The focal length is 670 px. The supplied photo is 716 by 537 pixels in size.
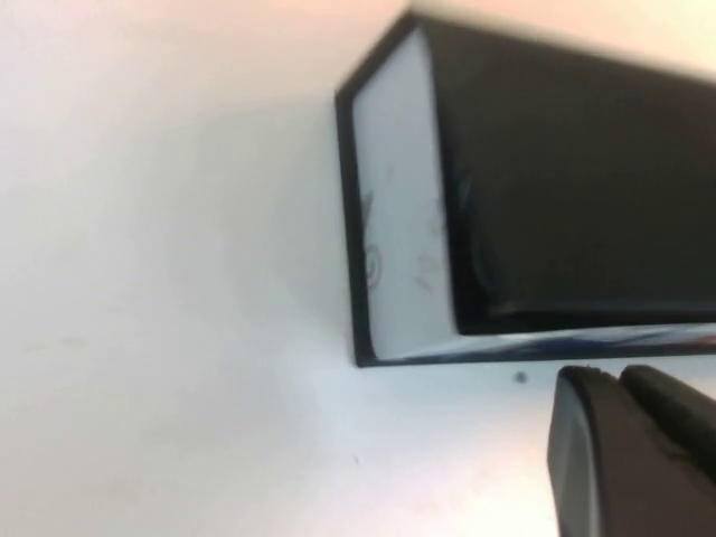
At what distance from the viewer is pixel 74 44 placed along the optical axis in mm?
144

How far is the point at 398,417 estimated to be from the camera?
157 mm

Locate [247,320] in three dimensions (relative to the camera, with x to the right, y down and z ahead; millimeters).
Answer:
(-23, 9, 147)

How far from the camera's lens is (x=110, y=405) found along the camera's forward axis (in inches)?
5.24

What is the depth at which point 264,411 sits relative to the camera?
0.474 feet

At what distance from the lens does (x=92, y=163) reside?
139mm

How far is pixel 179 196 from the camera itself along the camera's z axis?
0.145 m

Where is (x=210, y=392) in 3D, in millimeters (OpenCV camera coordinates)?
(-30, 24, 141)

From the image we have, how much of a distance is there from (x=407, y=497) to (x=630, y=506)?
0.091 metres

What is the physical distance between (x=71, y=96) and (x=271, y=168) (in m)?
0.044

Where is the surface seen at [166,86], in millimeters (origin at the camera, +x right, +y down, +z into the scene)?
(-41, -42, 149)

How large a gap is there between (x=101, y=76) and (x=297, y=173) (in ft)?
0.154

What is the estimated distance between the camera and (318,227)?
0.526ft

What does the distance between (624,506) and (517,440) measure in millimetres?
104

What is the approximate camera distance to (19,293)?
5.10 inches

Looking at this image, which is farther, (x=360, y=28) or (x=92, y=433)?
(x=360, y=28)

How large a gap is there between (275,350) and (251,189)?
37mm

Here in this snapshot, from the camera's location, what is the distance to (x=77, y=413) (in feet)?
0.428
